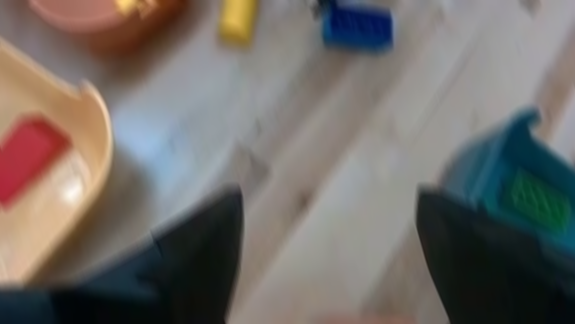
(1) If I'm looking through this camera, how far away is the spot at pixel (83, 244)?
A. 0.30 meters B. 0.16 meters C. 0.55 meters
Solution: A
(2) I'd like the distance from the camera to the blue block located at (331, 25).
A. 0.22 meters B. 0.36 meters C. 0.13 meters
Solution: B
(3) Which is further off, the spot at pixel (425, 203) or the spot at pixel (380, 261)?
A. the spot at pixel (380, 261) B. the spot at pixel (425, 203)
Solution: A
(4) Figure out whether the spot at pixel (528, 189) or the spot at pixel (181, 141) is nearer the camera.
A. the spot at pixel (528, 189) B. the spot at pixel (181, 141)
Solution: B
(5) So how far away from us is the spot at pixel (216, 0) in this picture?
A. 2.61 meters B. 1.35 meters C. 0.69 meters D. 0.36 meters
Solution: D
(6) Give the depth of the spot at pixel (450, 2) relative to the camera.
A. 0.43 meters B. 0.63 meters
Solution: A
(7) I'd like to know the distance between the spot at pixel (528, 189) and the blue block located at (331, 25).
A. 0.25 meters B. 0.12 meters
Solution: A
